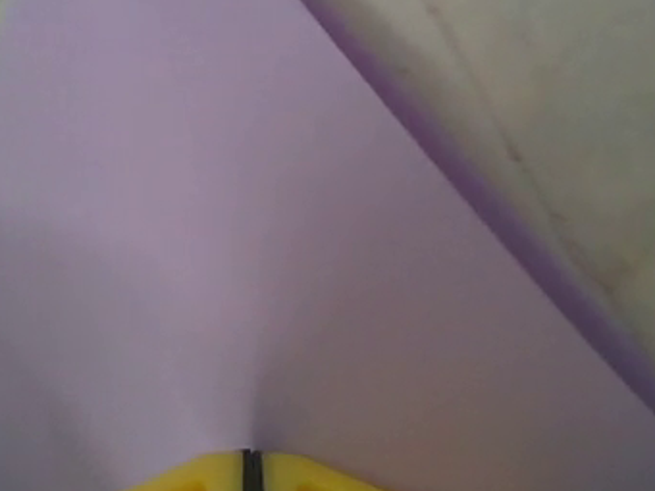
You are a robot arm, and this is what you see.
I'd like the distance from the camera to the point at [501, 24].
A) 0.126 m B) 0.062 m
B) 0.062 m
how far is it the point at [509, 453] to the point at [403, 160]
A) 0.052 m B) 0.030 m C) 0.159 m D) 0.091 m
B) 0.030 m
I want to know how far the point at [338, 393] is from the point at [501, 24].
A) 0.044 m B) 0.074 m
A) 0.044 m
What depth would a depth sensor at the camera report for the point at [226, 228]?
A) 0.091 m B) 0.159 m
A) 0.091 m
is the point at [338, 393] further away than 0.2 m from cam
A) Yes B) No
B) No
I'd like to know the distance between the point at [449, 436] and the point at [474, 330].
0.013 m
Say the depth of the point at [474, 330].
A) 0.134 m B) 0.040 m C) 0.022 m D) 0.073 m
D) 0.073 m
